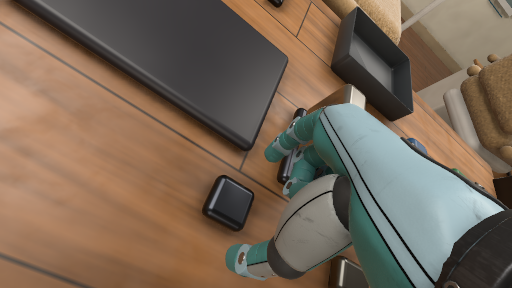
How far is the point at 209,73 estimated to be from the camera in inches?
10.78

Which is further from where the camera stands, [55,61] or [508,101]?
[508,101]

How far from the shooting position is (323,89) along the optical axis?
0.41m

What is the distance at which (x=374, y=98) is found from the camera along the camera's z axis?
0.46 meters

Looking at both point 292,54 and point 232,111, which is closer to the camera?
point 232,111

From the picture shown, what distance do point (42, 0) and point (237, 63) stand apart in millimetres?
185

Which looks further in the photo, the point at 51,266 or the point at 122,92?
the point at 122,92

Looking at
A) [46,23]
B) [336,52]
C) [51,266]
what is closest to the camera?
[51,266]

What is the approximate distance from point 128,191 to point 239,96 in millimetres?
151

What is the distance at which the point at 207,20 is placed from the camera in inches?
11.88

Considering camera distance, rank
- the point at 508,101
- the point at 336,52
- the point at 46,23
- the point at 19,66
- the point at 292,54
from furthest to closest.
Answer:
1. the point at 508,101
2. the point at 336,52
3. the point at 292,54
4. the point at 46,23
5. the point at 19,66

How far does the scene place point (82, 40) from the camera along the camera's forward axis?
21.8 cm

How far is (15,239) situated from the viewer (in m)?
0.16

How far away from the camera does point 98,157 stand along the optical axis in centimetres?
20.3

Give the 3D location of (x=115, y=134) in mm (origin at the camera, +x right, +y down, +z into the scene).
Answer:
(-123, -8, 217)

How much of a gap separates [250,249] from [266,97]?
20.5 cm

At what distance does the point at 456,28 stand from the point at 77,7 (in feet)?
16.95

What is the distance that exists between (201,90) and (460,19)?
5038 millimetres

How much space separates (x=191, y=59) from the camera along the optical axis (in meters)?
0.27

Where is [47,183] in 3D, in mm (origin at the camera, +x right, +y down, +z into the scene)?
(-152, 29, 180)

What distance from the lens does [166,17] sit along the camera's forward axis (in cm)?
27.0

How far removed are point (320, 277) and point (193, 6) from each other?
13.74 inches

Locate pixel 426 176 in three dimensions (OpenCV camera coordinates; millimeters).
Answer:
(51, 10, 74)
